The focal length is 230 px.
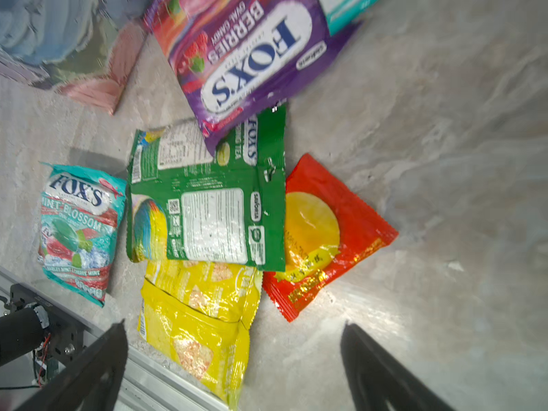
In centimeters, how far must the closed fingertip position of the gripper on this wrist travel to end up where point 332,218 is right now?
11.4

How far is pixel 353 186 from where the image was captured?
0.622 ft

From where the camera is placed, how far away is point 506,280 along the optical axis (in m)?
0.170

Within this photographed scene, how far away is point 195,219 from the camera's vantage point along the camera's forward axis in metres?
0.192

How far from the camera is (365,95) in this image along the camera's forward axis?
18.4 centimetres

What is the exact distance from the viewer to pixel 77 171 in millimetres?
243

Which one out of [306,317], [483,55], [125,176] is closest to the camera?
[483,55]

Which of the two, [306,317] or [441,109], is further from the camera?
[306,317]

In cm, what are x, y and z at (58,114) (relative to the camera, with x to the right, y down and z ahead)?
(-31.3, -12.5, 28.7)

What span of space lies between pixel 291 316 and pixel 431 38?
212 millimetres

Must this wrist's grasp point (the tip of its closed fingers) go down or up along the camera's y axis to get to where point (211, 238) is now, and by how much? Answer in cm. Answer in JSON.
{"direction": "up", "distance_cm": 2.4}

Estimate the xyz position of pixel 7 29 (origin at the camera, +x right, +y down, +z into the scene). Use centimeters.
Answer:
(-17.8, -11.1, 12.5)

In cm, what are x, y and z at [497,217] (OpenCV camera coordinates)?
(13.5, 0.7, 16.9)

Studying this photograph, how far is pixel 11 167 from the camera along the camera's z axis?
332mm

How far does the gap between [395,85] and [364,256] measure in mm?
115

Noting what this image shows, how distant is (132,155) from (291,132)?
0.165 m

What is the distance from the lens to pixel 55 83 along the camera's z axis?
17.7 centimetres

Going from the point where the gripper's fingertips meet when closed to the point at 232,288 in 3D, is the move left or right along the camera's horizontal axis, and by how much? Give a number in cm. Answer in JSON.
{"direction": "left", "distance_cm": 2.0}

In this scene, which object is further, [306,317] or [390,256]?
[306,317]

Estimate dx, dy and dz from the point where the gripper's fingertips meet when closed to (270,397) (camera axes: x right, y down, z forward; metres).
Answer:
(0.013, 0.119, 0.127)

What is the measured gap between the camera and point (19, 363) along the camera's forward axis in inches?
13.87

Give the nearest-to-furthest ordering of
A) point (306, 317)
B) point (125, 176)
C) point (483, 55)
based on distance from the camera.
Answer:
1. point (483, 55)
2. point (306, 317)
3. point (125, 176)

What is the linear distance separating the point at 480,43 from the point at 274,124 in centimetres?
13.2

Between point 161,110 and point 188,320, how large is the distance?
0.206m

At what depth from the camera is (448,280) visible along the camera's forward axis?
0.582ft

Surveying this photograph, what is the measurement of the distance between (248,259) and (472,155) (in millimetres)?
163
